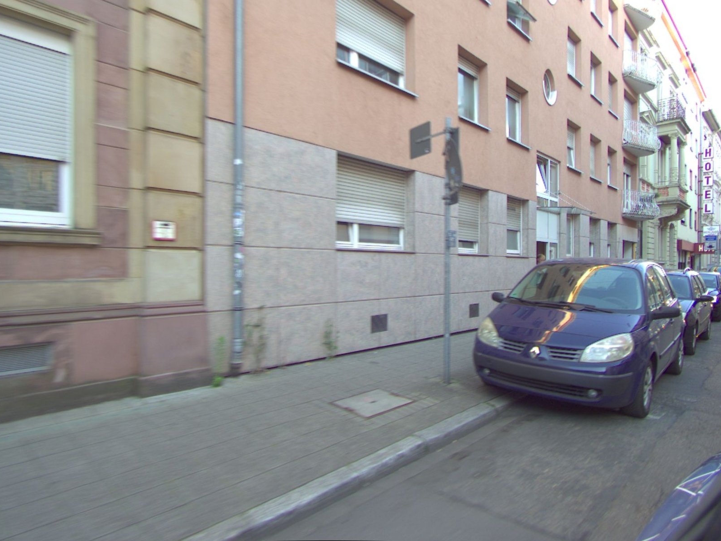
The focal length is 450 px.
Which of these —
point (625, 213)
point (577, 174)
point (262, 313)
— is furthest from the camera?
point (625, 213)

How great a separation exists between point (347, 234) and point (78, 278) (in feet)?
13.2

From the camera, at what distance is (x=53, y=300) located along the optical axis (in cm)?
400

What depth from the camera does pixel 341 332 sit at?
671cm

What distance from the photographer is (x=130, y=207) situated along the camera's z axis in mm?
4552

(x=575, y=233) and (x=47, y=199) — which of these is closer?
(x=47, y=199)

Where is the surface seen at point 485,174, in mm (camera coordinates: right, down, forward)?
(2728, -2032, 10033)

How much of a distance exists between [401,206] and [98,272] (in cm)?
524

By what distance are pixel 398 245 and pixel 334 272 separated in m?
1.95

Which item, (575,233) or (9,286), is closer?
(9,286)

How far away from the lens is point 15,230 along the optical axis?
12.4 ft

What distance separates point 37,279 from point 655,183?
2647cm

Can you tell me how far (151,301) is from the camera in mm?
4575

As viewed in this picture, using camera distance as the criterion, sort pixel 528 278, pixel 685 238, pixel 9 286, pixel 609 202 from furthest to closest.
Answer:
pixel 685 238, pixel 609 202, pixel 528 278, pixel 9 286

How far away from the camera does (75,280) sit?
414cm

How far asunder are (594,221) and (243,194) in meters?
14.8

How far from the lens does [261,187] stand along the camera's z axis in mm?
5659

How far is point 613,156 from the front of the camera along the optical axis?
719 inches

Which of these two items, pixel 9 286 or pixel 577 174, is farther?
pixel 577 174

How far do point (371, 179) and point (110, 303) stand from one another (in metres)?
4.56

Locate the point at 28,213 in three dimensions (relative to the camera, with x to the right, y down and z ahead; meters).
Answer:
(-3.15, -0.52, 4.04)

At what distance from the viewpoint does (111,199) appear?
174 inches

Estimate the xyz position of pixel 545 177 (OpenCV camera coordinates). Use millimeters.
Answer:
(5259, -2547, 13098)
